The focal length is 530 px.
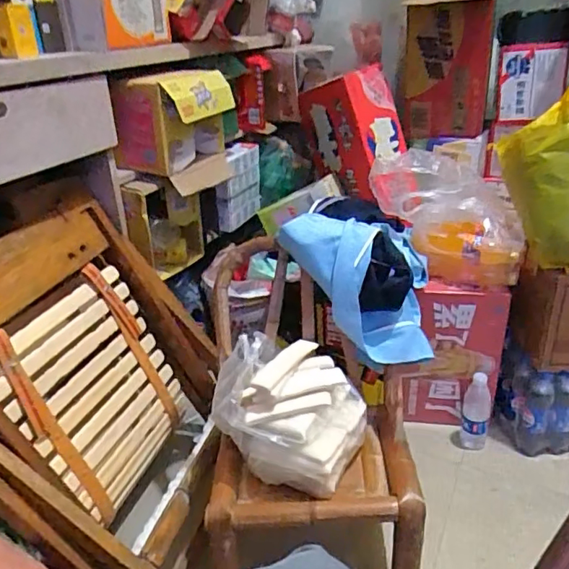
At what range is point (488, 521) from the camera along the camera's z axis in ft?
3.75

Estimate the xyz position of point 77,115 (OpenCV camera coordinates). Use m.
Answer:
(-0.405, -0.331, 1.044)

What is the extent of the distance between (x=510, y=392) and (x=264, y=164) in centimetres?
99.2

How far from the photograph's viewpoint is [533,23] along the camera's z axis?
1.54 metres

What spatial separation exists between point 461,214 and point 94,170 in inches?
32.19

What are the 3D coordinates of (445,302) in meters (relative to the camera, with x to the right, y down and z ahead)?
(0.368, 0.040, 1.201)

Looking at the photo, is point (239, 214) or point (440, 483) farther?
point (239, 214)

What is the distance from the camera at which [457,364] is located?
129.1 cm

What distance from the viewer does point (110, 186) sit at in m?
1.20

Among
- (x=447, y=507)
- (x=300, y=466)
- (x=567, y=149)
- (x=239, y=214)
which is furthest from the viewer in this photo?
(x=239, y=214)

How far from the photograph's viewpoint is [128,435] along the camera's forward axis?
116.2 centimetres

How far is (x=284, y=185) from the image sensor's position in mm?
1736

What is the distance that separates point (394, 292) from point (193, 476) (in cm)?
52.1

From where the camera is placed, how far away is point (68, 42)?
3.624 feet

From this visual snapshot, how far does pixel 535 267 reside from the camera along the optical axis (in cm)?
110.8

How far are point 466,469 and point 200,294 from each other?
0.83 meters

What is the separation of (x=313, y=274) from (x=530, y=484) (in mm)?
718

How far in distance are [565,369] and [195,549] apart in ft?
2.87

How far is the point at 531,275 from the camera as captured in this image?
113.9 centimetres

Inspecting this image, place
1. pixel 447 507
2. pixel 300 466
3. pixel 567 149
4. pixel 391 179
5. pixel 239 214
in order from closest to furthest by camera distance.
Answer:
1. pixel 300 466
2. pixel 567 149
3. pixel 447 507
4. pixel 391 179
5. pixel 239 214

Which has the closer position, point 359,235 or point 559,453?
point 359,235

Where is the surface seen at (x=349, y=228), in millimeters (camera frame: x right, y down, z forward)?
(122, -106, 998)

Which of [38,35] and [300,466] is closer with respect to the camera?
[300,466]
